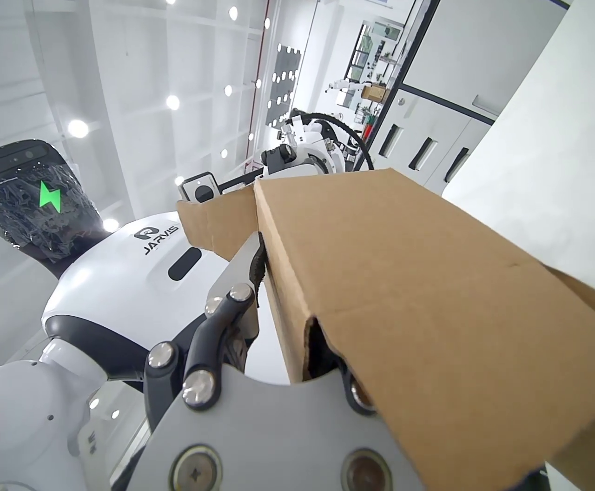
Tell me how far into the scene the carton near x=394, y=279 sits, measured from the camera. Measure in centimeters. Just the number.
7.3

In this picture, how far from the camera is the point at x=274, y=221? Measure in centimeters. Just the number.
9.7

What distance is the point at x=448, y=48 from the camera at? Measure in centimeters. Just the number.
68.0

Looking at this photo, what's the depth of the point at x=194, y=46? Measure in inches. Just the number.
160.0

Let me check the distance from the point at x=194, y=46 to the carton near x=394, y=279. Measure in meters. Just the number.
5.716

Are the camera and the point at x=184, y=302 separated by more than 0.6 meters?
No.

